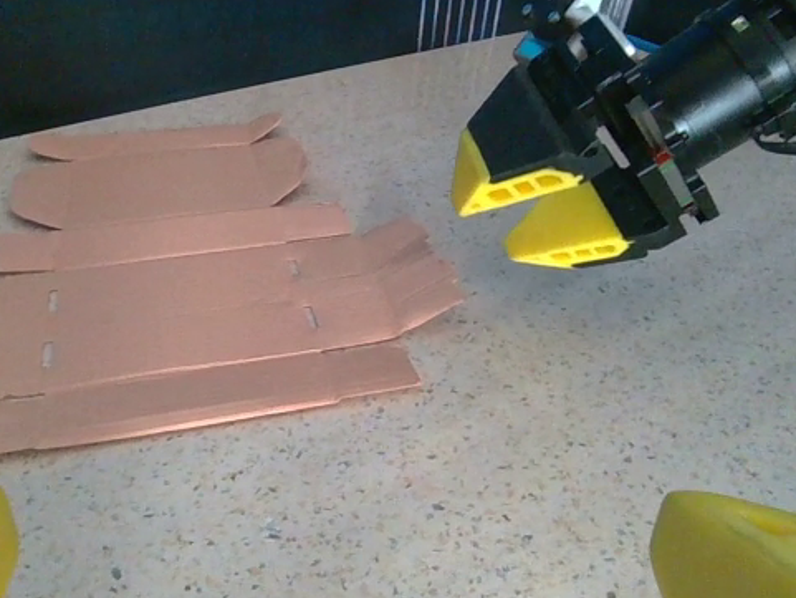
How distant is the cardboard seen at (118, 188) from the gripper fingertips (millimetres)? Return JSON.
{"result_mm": 426}
